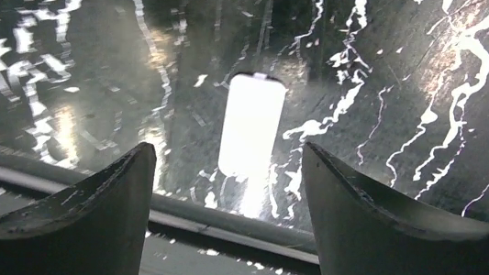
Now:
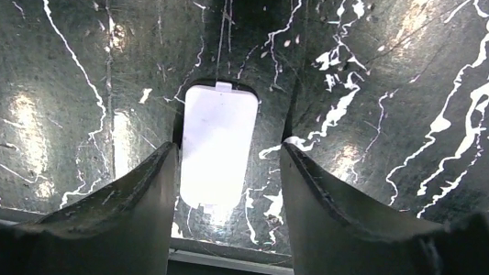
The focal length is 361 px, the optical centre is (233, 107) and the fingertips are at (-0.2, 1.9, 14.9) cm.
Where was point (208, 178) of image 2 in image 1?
[242, 151]
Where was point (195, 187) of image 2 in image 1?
[231, 159]
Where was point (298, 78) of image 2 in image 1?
[316, 72]
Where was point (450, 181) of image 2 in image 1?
[440, 169]
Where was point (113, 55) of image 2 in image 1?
[181, 48]
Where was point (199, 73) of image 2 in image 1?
[242, 65]
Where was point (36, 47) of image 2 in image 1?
[127, 39]
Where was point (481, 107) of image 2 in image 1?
[461, 104]
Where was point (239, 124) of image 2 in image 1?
[269, 107]
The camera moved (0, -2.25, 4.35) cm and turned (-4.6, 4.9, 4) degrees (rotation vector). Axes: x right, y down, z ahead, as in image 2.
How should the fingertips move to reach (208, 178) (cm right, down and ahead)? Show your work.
Same point in image 1: (242, 151)
Lens distortion: small
Corrected for the turn = (242, 151) rotated by (4.6, -4.9, -4) degrees = (213, 122)
Parallax in y = 122 − 178 = -56 px
Pixels from centre = 122 − 107 = 15 px
Depth = (focal length × move down − pixels from centre × move ahead) ÷ parallax = (361 × (-2.25) − 15 × 4.35) ÷ (-56) = (-812.25 − 65.25) ÷ (-56) = -877.5 ÷ (-56) = 15.7 cm
Right of the camera = (x − centre x) × depth ÷ focal length = (208 − 233) × 15.7 ÷ 361 = -1.1 cm
Down from the camera = (y − centre y) × depth ÷ focal length = (178 − 107) × 15.7 ÷ 361 = 3.1 cm
Offset = (right, down, depth) − fingertips = (-1.1, 3.1, 15.7) − (-0.2, 1.9, 14.9) = (-0.9, 1.2, 0.8) cm
Between the fingers? maybe
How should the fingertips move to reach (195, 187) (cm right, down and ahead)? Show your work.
Same point in image 1: (231, 159)
Lens distortion: small
Corrected for the turn = (231, 159) rotated by (4.6, -4.9, -4) degrees = (203, 131)
Parallax in y = 131 − 187 = -56 px
Pixels from centre = 131 − 107 = 24 px
Depth = (focal length × move down − pixels from centre × move ahead) ÷ parallax = (361 × (-2.25) − 24 × 4.35) ÷ (-56) = (-812.25 − 104.4) ÷ (-56) = -916.65 ÷ (-56) = 16.4 cm
Right of the camera = (x − centre x) × depth ÷ focal length = (195 − 233) × 16.4 ÷ 361 = -1.7 cm
Down from the camera = (y − centre y) × depth ÷ focal length = (187 − 107) × 16.4 ÷ 361 = 3.6 cm
Offset = (right, down, depth) − fingertips = (-1.7, 3.6, 16.4) − (-0.2, 1.9, 14.9) = (-1.5, 1.7, 1.5) cm
Between the fingers? no
